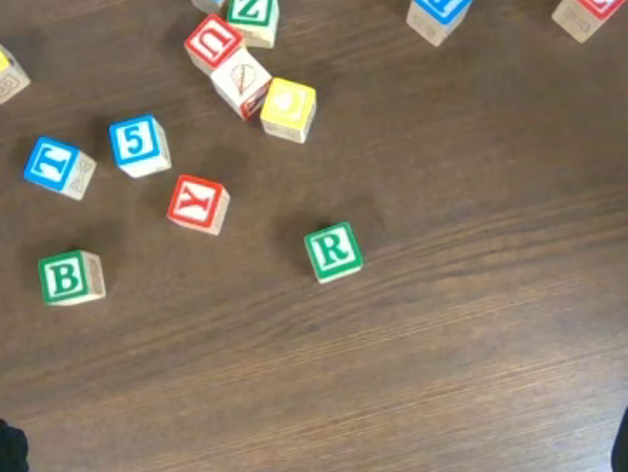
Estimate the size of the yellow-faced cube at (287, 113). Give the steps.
Physical size ≈ 3.5 cm
Endpoints: (280, 135), (297, 84)
Size in the image = √((297 - 280)² + (135 - 84)²) = 54 px
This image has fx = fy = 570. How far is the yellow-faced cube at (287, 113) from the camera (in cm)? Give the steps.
Depth = focal length · physical size / size in the image = 570 · 3.5 / 54 = 36.9 cm
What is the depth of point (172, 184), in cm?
40.0
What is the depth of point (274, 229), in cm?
39.2
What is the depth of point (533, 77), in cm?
39.8
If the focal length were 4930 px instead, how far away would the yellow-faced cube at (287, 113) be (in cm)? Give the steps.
Depth = focal length · physical size / size in the image = 4930 · 3.5 / 54 = 319.5 cm
